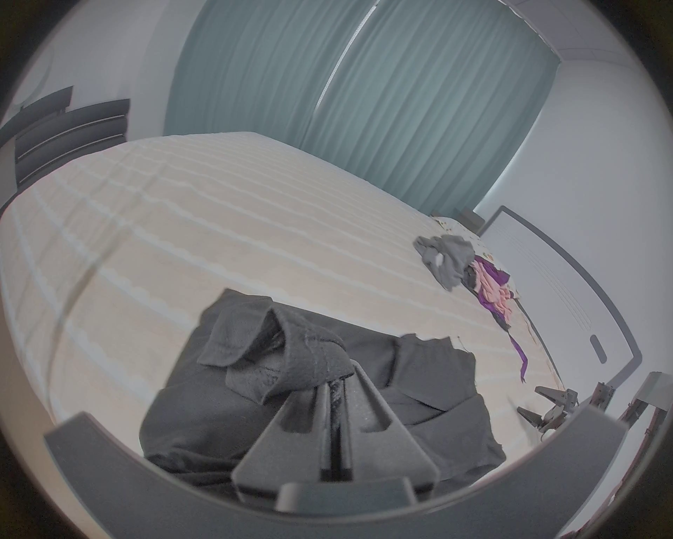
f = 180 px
(1) Depth estimate for point [374, 274], please. Report lengths in millimetres.
Solution: around 350 millimeters
(2) hey which is further back, point [382, 220] or point [183, 260]
Solution: point [382, 220]
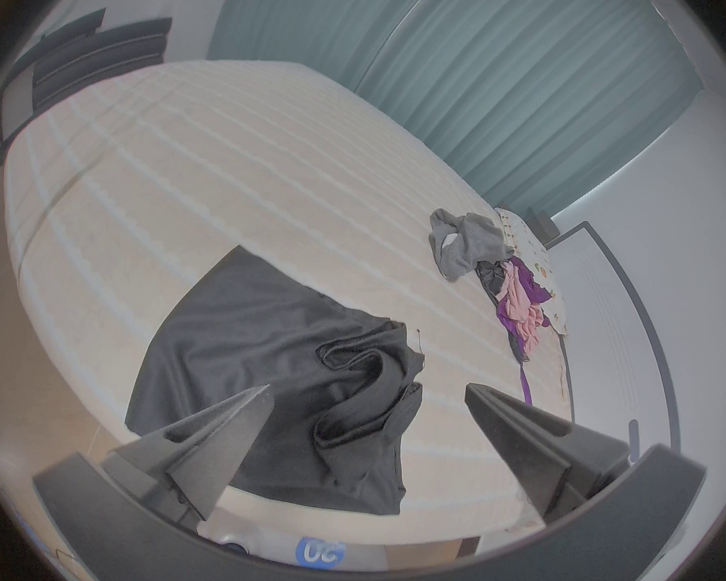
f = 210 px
(3) Depth estimate for point [242, 210], please. Report lengths in millimetres.
Solution: around 258 millimeters
(4) hey which is further back, point [236, 297] or point [322, 338]
Solution: point [322, 338]
